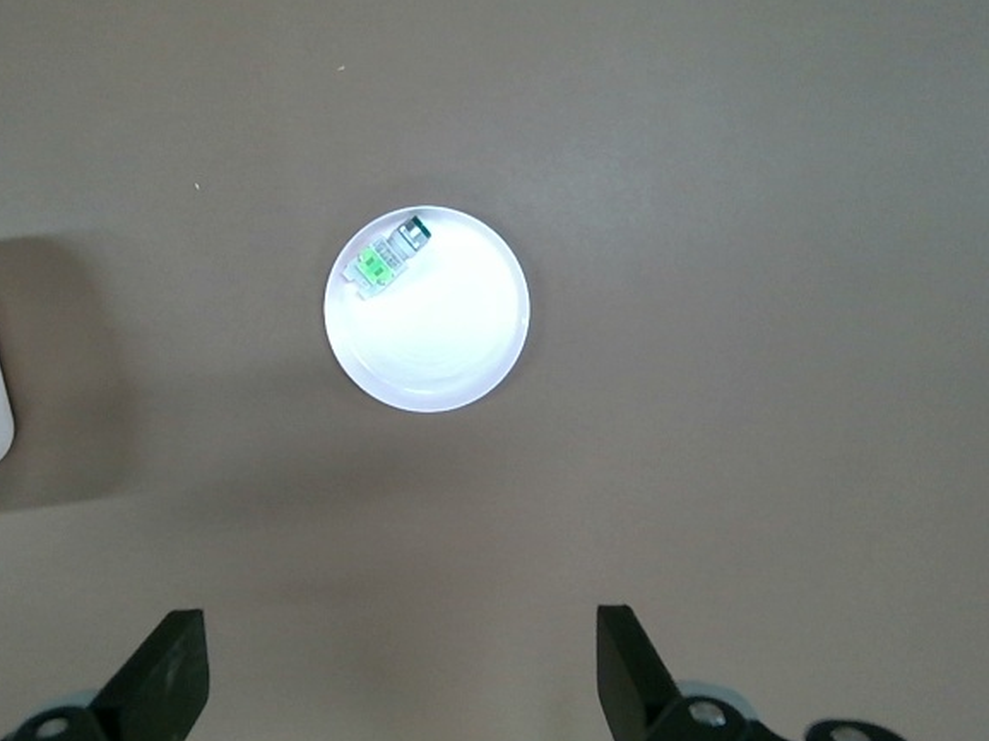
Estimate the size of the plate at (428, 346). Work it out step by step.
True span ≈ 18.5 cm
Edge pixels: (415, 207), (438, 411)
Span in pixels = √((438 − 415)² + (411 − 207)²) = 205 px
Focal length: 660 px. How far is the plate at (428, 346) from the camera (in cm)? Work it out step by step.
Depth = focal length × true span / span in pixels = 660 × 18.5 / 205 = 59.6 cm
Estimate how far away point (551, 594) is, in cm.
65.6
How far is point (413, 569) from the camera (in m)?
0.656
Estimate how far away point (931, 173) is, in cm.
58.0
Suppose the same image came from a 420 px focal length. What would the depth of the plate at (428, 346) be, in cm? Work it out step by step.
Depth = focal length × true span / span in pixels = 420 × 18.5 / 205 = 37.9 cm
